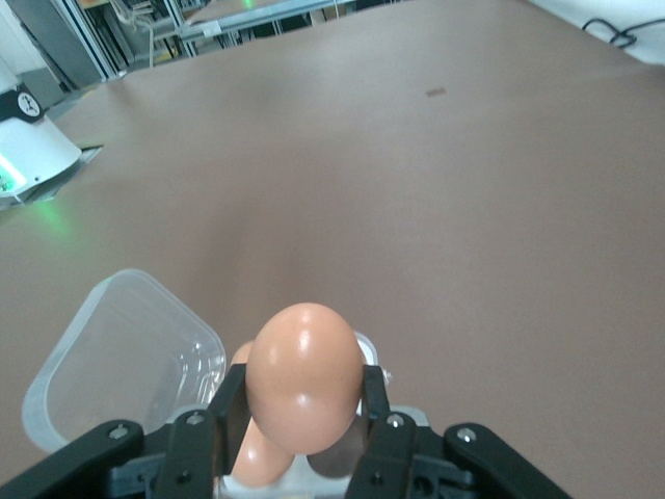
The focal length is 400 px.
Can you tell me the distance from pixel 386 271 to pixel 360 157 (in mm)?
207

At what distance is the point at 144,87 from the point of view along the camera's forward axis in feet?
3.205

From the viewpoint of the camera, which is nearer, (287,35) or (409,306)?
(409,306)

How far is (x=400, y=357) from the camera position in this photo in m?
0.289

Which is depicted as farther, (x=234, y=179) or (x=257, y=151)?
(x=257, y=151)

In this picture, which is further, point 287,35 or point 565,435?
point 287,35

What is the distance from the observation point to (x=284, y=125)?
2.071ft

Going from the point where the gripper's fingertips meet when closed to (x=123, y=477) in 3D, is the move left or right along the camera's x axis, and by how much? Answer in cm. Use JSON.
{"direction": "left", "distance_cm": 4.3}

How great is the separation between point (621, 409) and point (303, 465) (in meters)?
0.186

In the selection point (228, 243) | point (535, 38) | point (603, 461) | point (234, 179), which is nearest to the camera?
point (603, 461)

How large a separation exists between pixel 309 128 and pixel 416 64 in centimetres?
25.0

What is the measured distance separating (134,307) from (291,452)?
0.470ft

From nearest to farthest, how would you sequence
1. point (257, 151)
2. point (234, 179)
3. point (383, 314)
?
point (383, 314), point (234, 179), point (257, 151)

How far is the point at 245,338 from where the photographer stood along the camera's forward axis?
332 mm

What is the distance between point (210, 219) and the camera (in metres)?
0.477

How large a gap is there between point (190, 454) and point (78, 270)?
0.442 metres

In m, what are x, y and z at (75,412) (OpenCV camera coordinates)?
(-0.135, 0.084, 0.207)

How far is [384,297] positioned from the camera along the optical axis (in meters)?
0.333

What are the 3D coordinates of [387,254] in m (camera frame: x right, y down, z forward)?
(0.048, 0.003, 0.370)

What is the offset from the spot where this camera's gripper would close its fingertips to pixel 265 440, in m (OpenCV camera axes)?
(-0.025, 0.036, 0.040)

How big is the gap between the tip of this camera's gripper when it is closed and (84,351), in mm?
133

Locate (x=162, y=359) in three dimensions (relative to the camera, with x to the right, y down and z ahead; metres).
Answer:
(-0.111, 0.069, 0.257)

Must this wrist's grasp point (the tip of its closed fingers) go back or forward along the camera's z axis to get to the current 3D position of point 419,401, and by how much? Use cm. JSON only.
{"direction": "forward", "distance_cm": 9.8}

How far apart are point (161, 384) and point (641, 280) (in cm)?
34.5

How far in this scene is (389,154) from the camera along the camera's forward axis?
0.499m

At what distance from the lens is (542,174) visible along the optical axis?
0.406 metres

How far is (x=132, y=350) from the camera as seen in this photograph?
0.782ft
